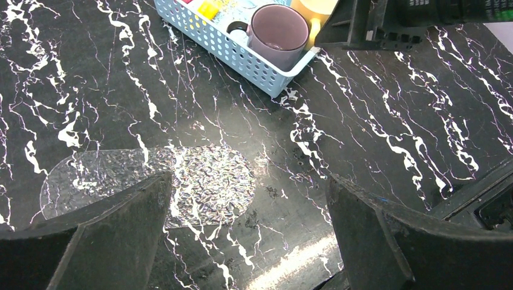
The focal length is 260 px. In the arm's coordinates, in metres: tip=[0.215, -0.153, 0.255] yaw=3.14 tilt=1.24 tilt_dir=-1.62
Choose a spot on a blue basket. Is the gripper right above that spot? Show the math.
Blue basket: at (228, 48)
Where the gripper would land: (228, 218)
Error right in the image ≈ -0.009 m
Error up in the image ≈ 0.250 m
Image right, in the arm's axes = (cos(yaw), sin(yaw)) = (cos(3.14), sin(3.14)) = (-1.000, 0.002)
Image up, in the arm's axes = (-sin(yaw), cos(yaw)) = (-0.002, -1.000)
Move = error right × image right + error up × image up = -0.009 × (-1.000, 0.002) + 0.250 × (-0.002, -1.000) = (0.008, -0.250) m
Target = tip + move = (0.215, -0.153) + (0.008, -0.250) = (0.223, -0.403) m
Distance to move = √(0.008² + (-0.250)²) = 0.250 m
Lined up (within 0.02 m)? 0.250 ≥ 0.02, so no
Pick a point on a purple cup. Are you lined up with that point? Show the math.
Purple cup: at (276, 29)
Where the gripper would land: (228, 218)
Error right in the image ≈ 0.060 m
Error up in the image ≈ 0.261 m
Image right, in the arm's axes = (cos(yaw), sin(yaw)) = (cos(3.14), sin(3.14)) = (-1.000, 0.002)
Image up, in the arm's axes = (-sin(yaw), cos(yaw)) = (-0.002, -1.000)
Move = error right × image right + error up × image up = 0.060 × (-1.000, 0.002) + 0.261 × (-0.002, -1.000) = (-0.061, -0.261) m
Target = tip + move = (0.215, -0.153) + (-0.061, -0.261) = (0.154, -0.414) m
Distance to move = √((-0.061)² + (-0.261)²) = 0.268 m
Lined up (within 0.02 m)? 0.268 ≥ 0.02, so no
